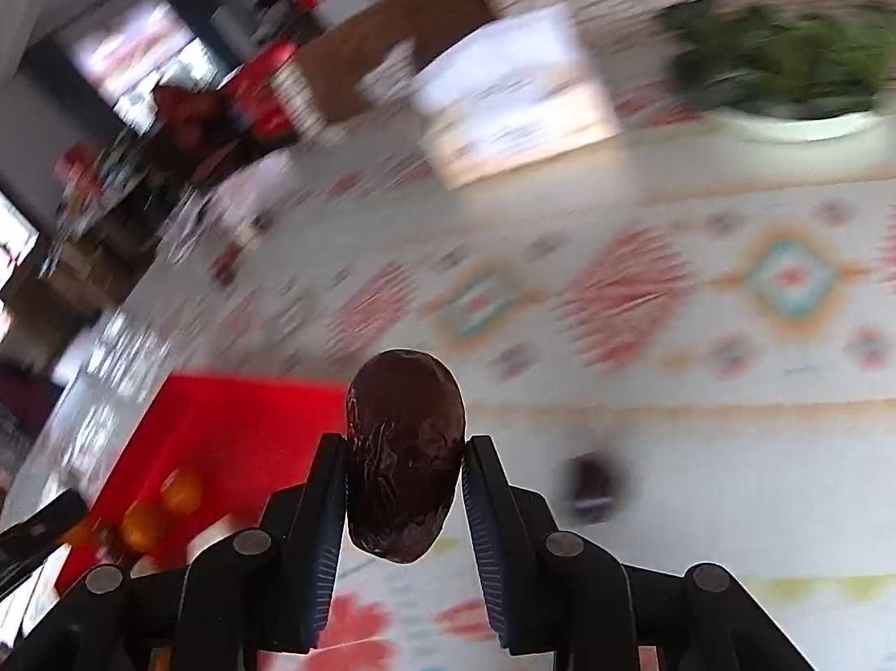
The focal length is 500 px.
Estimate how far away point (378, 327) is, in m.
0.34
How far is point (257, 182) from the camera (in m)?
0.81
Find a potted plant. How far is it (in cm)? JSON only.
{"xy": [788, 60], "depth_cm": 20.6}
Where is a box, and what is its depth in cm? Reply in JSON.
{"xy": [512, 102], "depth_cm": 33.8}
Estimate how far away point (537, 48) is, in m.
0.33
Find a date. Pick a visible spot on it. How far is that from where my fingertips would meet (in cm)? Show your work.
Where the fingertips would meet: at (403, 456), depth ≈ 12.9 cm
Date: at (403, 456), depth ≈ 10.5 cm
Ahead = object depth - fingertip depth = 10.5 - 12.9 = -2.4 cm
Right of the fingertips ≈ 0.0 cm
Down from the fingertips ≈ -0.7 cm
Straight-line distance = sqrt(ahead^2 + right^2 + down^2) = sqrt((-2.4)^2 + 0.0^2 + (-0.7)^2) = 2.5 cm
